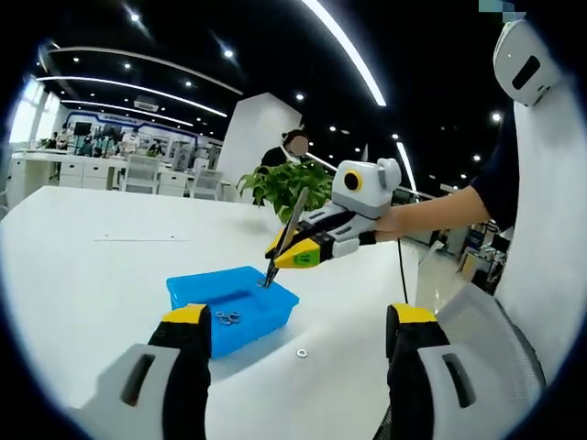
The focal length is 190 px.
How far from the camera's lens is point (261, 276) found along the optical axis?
0.328m

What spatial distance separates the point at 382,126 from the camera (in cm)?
348.0

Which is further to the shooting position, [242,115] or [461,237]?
[461,237]

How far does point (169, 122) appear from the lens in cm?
428.6

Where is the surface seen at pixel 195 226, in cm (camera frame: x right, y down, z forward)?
(-34.9, 2.0, 60.2)

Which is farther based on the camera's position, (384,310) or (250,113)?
(250,113)

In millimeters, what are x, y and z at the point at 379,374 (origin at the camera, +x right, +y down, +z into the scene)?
(119, 223, 196)

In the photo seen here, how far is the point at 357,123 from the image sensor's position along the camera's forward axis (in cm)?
369.4

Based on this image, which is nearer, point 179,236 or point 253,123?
point 179,236

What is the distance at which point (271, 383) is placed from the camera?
16.2 cm

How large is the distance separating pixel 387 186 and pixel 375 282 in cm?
43.3

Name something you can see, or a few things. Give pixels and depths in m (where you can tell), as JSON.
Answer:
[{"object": "tweezers", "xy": [286, 232]}, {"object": "loose washer", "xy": [302, 352], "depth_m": 0.228}, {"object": "container", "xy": [276, 297], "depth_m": 0.302}]

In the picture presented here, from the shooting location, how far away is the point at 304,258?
7.80 inches

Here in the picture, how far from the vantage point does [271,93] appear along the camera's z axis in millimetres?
3209

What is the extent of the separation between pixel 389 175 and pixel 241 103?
425.4cm

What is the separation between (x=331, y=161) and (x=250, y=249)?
5.116 meters

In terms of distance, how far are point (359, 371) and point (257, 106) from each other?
3.868 m

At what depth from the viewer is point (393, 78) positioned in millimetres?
2006
